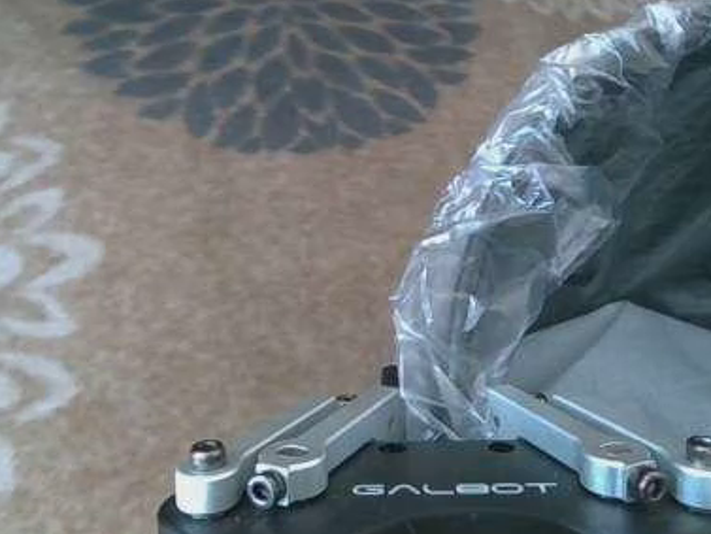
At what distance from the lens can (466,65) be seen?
66.2 centimetres

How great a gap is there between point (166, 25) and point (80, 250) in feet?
0.770

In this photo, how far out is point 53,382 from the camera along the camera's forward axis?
1.547 feet

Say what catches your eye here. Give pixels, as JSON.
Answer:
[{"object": "crinkly plastic liner", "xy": [540, 199]}]

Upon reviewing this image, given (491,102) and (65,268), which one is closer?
(65,268)

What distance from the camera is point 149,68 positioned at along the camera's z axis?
24.17 inches

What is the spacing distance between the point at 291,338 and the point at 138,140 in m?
0.203

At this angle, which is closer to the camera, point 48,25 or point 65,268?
point 65,268

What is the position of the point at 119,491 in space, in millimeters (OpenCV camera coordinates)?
(-135, 128, 444)

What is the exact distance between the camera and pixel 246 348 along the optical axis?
1.636 feet

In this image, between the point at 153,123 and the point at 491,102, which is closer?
the point at 153,123

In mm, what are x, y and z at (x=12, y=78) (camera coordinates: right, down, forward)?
(-272, -150, 591)

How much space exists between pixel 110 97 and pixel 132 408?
26.1 cm

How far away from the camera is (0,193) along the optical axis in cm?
53.6

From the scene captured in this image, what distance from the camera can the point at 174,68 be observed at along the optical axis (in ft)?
2.026

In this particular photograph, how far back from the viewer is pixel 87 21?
2.078 ft

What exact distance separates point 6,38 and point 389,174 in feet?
1.104

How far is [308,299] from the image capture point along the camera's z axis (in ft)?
1.712
